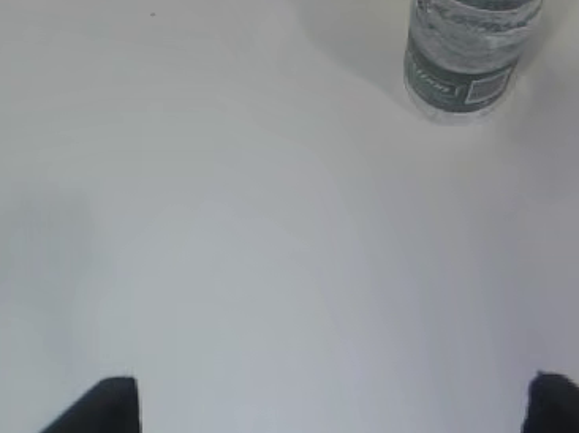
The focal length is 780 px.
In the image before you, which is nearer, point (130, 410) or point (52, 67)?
point (130, 410)

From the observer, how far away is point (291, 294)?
0.442 meters

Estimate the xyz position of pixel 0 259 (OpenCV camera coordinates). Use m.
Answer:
(-0.169, 0.026, 0.465)

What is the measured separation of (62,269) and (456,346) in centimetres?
23.1

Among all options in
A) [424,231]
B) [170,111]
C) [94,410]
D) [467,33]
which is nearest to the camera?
[94,410]

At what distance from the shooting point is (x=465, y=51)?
1.186ft

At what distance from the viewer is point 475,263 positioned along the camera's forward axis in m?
0.436

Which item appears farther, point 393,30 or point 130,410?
point 393,30

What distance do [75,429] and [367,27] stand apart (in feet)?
1.342

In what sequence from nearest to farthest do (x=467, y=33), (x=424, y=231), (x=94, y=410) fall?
(x=94, y=410), (x=467, y=33), (x=424, y=231)

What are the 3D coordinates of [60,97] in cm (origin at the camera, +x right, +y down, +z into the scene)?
(-14.0, -7.3, 48.6)

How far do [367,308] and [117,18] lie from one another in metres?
0.239

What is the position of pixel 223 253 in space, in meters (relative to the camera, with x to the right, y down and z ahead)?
(-0.038, 0.022, 0.452)

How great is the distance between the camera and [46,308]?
456mm

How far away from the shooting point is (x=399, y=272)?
439 mm

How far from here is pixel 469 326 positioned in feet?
1.405

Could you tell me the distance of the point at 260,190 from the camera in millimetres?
459

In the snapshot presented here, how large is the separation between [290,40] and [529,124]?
152mm

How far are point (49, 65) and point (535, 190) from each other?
303 millimetres

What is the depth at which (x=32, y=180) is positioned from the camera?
1.558 feet

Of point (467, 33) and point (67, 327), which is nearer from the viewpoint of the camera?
point (467, 33)

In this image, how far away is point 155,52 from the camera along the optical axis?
19.14 inches

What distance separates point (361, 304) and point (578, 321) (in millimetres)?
119
